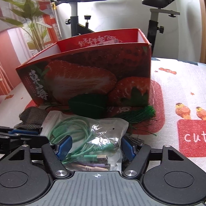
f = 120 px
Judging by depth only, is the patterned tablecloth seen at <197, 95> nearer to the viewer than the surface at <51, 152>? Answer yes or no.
no
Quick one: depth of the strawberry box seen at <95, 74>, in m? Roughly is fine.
0.20m
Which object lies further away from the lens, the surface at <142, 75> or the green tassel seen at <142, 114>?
the green tassel seen at <142, 114>
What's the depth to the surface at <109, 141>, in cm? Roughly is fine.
15cm
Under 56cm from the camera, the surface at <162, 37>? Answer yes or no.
no
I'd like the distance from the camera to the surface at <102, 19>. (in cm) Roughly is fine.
91cm
